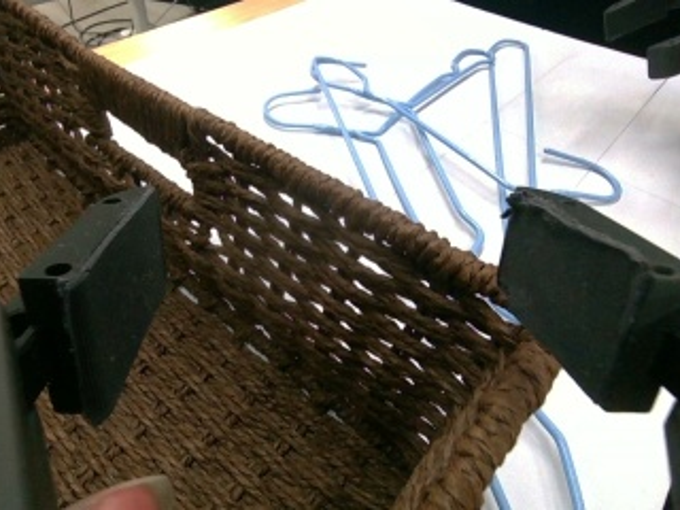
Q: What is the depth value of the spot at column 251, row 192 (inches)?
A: Estimated at 6.9 inches.
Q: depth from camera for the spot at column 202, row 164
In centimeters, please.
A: It's about 18.7 centimeters away.
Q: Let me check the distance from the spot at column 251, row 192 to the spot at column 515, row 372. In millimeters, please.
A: Looks like 114 millimeters.
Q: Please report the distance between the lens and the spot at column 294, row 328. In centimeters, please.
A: I'd say 19.5 centimeters.
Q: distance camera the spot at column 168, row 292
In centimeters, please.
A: The camera is 24.8 centimeters from the spot at column 168, row 292.
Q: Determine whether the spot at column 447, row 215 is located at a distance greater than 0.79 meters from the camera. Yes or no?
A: no
